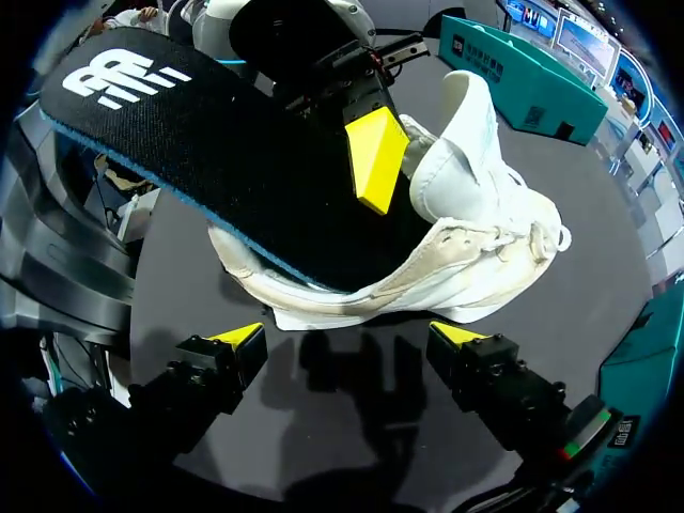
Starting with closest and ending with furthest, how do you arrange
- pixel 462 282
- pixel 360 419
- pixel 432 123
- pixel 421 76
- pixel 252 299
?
pixel 462 282, pixel 360 419, pixel 252 299, pixel 432 123, pixel 421 76

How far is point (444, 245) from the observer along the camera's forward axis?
3.53 inches

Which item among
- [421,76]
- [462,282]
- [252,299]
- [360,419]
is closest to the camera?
[462,282]

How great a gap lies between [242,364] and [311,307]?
4.7cm

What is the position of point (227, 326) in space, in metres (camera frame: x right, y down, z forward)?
(-0.115, 0.077, 0.186)

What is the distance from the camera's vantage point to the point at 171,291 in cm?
20.4

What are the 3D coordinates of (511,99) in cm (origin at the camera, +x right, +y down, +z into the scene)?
(28.4, -25.2, 25.2)

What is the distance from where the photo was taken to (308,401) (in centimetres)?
15.5

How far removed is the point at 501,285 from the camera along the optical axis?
132 mm

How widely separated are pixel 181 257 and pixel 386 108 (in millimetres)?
269

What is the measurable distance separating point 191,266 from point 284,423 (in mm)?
192

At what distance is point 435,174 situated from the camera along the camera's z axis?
0.078 metres

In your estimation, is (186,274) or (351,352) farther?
(186,274)

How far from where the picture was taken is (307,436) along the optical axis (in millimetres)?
140

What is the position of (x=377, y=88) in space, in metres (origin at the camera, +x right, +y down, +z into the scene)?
(0.015, -0.076, 0.089)

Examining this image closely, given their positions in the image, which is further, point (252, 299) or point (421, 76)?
point (421, 76)

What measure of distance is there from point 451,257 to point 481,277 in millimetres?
51

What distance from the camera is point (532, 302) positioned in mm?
167

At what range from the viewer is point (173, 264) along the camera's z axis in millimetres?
219

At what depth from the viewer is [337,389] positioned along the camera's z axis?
0.158 meters

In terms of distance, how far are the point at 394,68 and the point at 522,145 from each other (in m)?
0.310

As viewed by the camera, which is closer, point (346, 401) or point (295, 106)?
point (295, 106)

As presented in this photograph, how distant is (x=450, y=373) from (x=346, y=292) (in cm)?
6.4
